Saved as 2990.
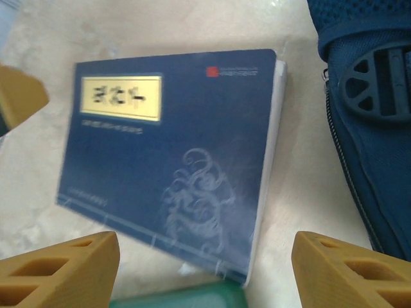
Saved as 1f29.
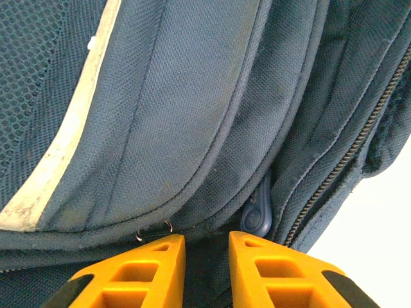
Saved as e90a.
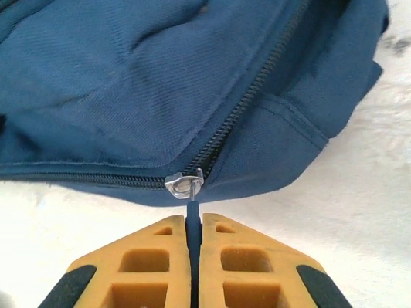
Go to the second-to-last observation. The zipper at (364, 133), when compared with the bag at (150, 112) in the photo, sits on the right.
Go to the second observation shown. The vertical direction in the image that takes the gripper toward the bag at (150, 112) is up.
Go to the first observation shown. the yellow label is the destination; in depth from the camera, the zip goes farther
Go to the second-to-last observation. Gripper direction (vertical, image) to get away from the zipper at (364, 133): down.
